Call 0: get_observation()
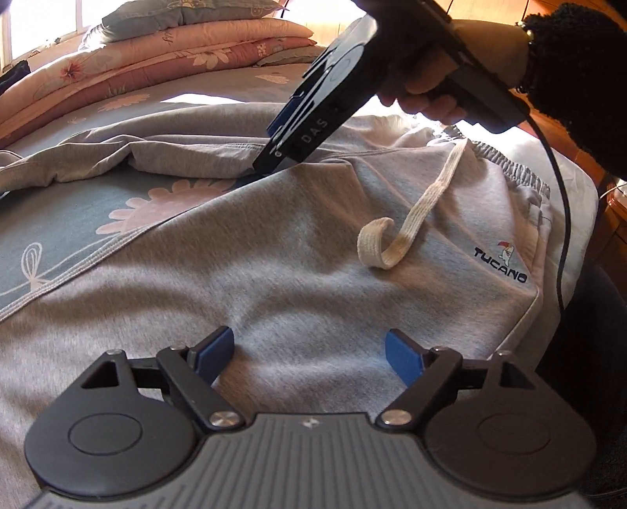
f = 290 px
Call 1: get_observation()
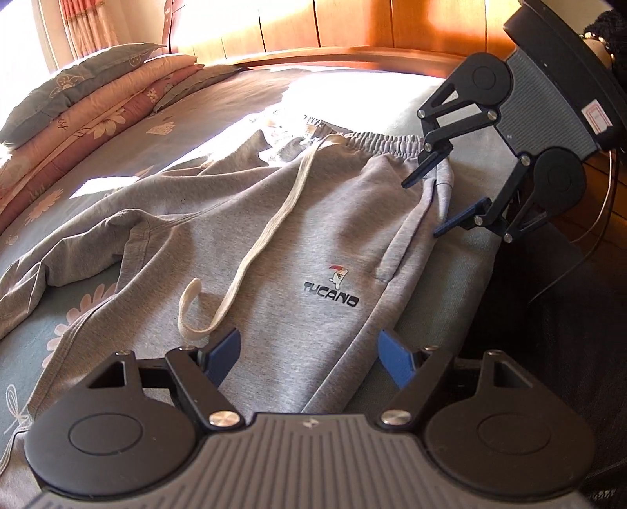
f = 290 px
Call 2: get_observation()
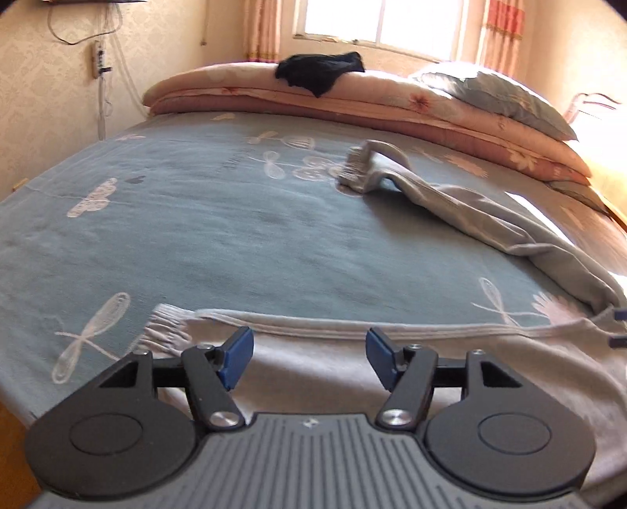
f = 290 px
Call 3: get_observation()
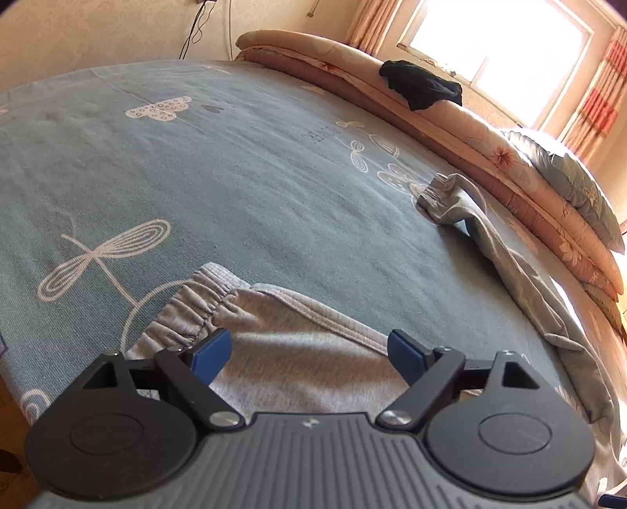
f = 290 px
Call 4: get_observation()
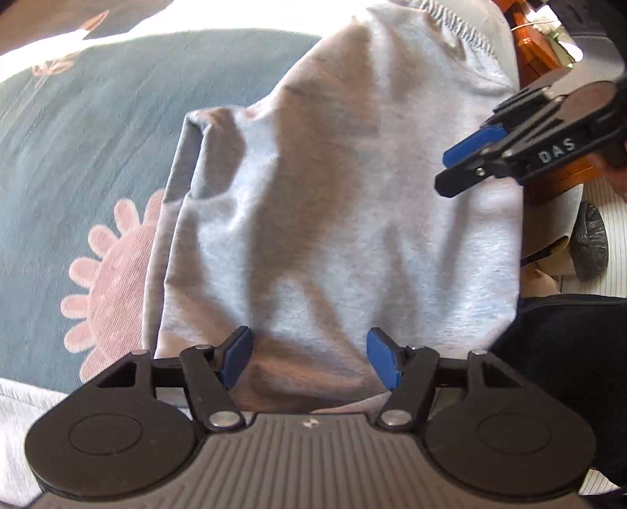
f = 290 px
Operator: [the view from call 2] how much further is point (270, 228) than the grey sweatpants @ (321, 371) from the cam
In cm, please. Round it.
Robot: Roughly 16 cm farther from the camera.
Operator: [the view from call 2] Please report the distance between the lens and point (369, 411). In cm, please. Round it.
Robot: Approximately 20 cm.
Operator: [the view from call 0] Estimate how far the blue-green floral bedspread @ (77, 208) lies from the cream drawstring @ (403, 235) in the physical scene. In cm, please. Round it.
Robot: I'd say 32 cm.
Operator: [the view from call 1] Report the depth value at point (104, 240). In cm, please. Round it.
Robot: The depth is 27 cm.
